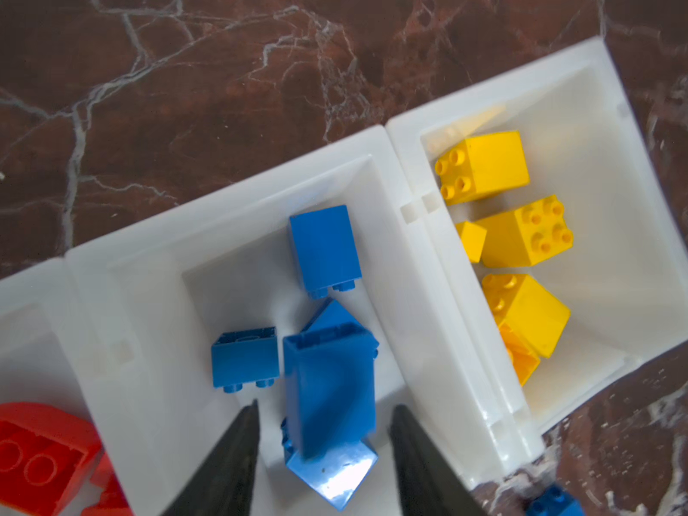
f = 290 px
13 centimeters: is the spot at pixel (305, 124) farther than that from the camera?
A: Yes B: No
A

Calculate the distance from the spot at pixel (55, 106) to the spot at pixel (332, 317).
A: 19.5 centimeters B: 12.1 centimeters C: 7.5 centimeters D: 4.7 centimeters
A

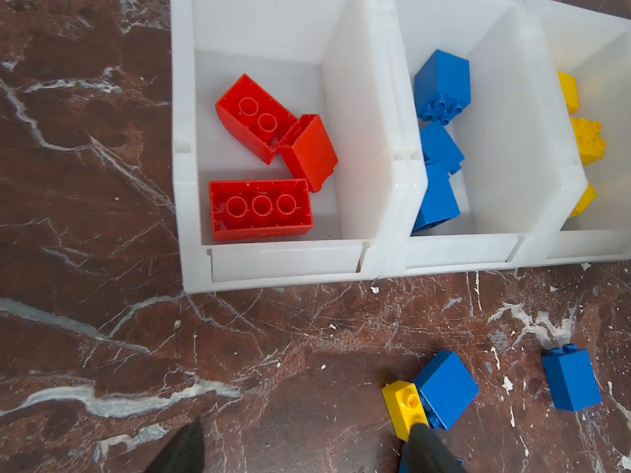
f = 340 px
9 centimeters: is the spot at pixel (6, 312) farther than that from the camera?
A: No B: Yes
B

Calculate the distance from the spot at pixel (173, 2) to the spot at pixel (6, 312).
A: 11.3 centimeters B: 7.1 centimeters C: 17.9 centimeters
C

